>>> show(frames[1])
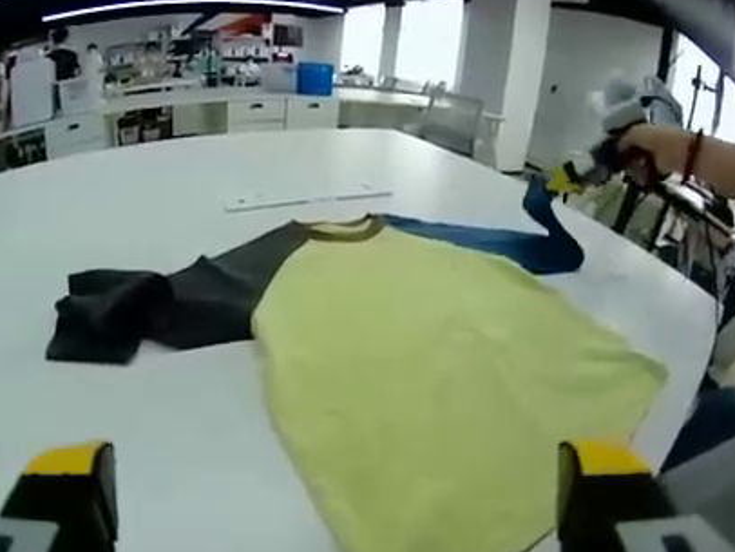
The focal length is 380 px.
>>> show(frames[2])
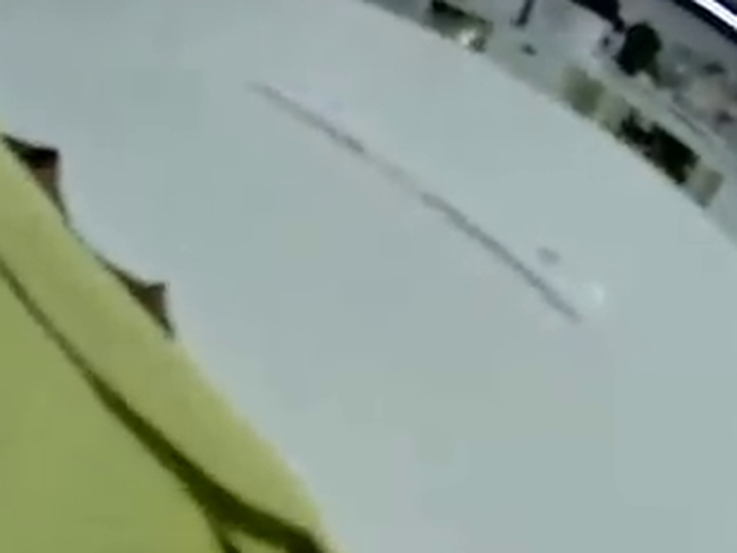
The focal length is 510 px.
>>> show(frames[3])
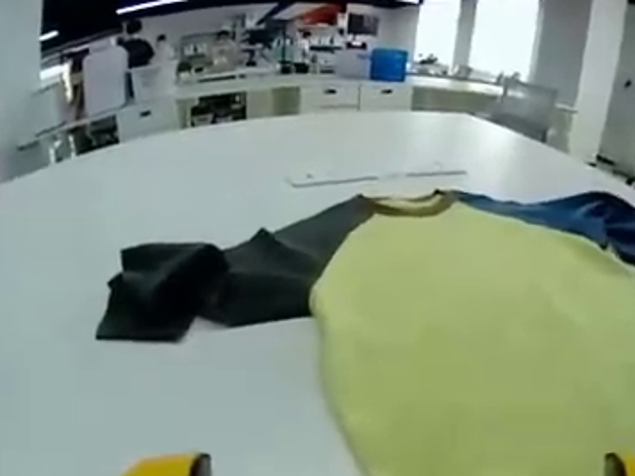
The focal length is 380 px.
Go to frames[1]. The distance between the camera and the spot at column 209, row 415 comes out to 231 millimetres.
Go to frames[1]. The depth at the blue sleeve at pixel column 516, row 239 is 567 millimetres.
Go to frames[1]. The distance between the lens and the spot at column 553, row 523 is 185 millimetres.
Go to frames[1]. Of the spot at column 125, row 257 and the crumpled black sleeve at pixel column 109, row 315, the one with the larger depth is the spot at column 125, row 257.
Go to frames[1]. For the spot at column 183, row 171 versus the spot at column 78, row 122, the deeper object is the spot at column 78, row 122.
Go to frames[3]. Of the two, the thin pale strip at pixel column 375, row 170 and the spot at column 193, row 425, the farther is the thin pale strip at pixel column 375, row 170.
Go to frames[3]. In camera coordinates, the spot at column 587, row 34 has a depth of 3026 millimetres.
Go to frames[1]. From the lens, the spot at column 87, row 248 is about 390 millimetres away.
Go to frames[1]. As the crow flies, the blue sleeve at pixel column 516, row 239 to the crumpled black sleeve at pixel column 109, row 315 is 546 millimetres.
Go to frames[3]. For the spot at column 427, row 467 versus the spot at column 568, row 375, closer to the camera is the spot at column 427, row 467.
